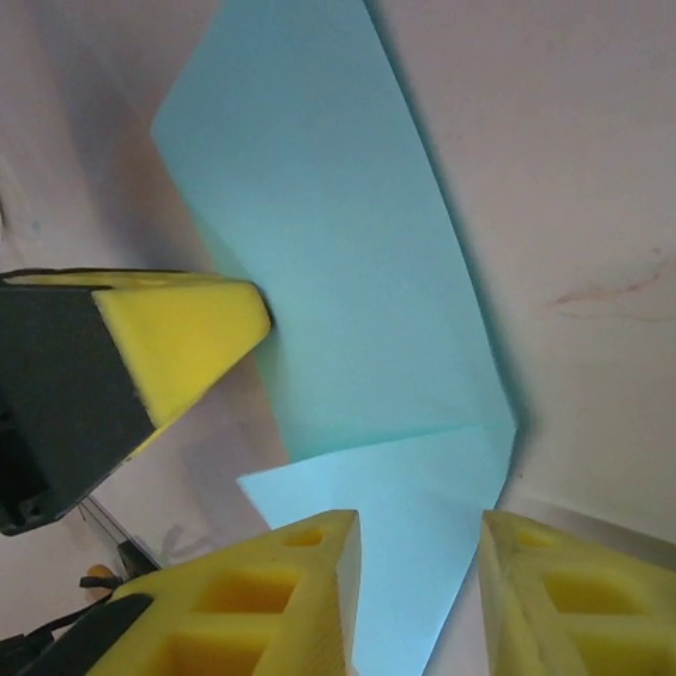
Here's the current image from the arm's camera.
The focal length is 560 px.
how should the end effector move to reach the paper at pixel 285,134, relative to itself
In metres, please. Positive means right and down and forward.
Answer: [-0.030, -0.058, 0.060]
